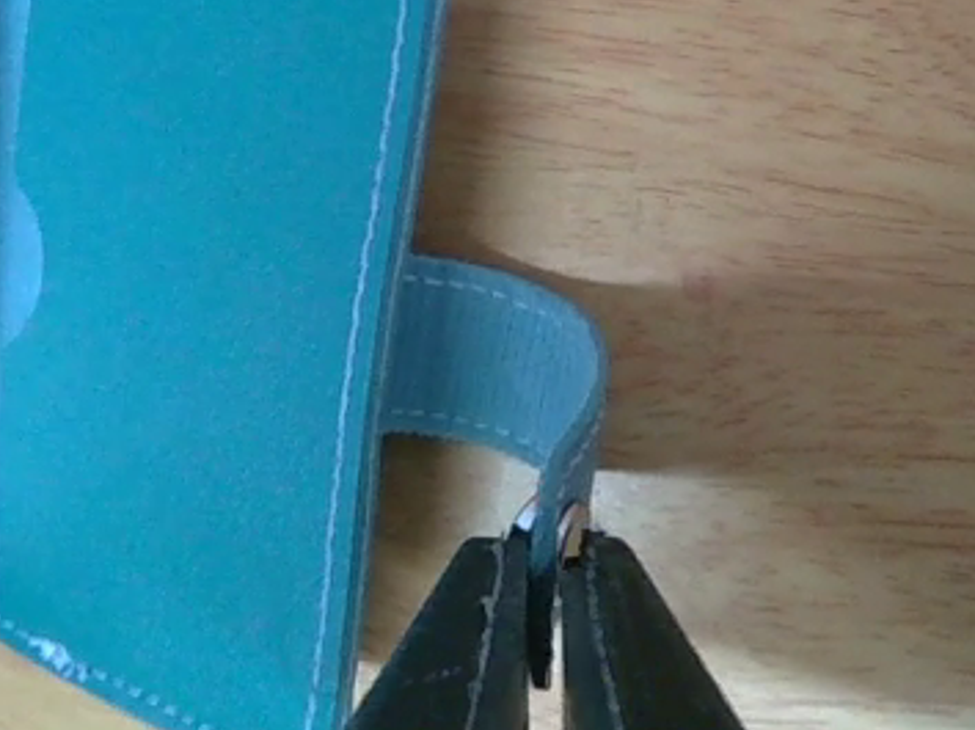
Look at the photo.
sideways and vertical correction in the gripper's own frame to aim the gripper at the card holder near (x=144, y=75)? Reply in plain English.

Move the gripper 1.8 in to the left and 1.2 in up.

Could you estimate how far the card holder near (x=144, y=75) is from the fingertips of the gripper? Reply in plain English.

Around 2.9 in, I'd say.

